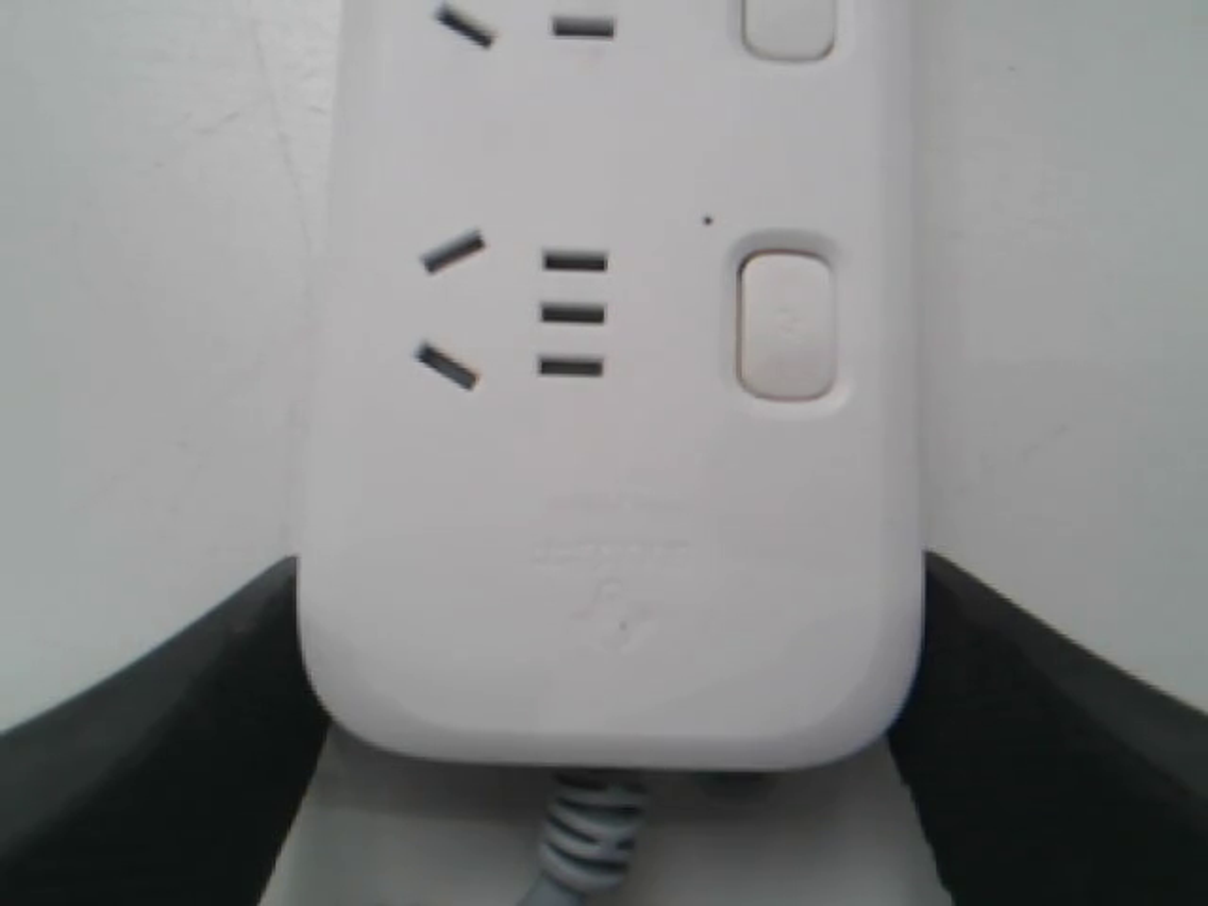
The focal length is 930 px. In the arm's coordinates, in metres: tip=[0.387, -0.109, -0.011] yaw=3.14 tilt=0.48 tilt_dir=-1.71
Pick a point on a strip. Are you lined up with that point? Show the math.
Strip: at (604, 472)
Spot straight below the gripper: (613, 658)
Error right in the picture ≈ -0.003 m
Error up in the picture ≈ 0.023 m
Picture right, in the arm's axes = (cos(yaw), sin(yaw)) = (cos(3.14), sin(3.14)) = (-1.000, 0.002)
Picture up, in the arm's axes = (-sin(yaw), cos(yaw)) = (-0.002, -1.000)
Move = error right * picture right + error up * picture up = -0.003 * (-1.000, 0.002) + 0.023 * (-0.002, -1.000) = (0.003, -0.023) m
Target = tip + move = (0.387, -0.109) + (0.003, -0.023) = (0.390, -0.132) m
Length of the move = sqrt(0.003^2 + (-0.023)^2) = 0.023 m
Lined up (within 0.02 m)? 0.023 >= 0.02, so no
